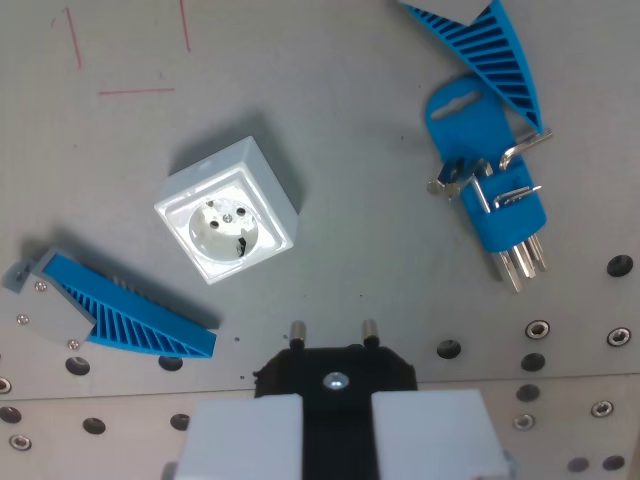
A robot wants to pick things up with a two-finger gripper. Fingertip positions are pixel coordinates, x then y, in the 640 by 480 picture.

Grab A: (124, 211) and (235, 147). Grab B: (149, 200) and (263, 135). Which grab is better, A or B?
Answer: B

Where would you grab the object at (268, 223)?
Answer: [[185, 149], [268, 260]]

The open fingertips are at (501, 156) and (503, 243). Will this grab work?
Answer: No

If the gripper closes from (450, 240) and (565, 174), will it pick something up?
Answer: Yes

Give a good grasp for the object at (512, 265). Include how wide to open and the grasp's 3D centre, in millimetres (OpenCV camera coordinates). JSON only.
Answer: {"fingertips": [[455, 231], [552, 170]], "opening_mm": 70, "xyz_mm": [116, -29, 396]}

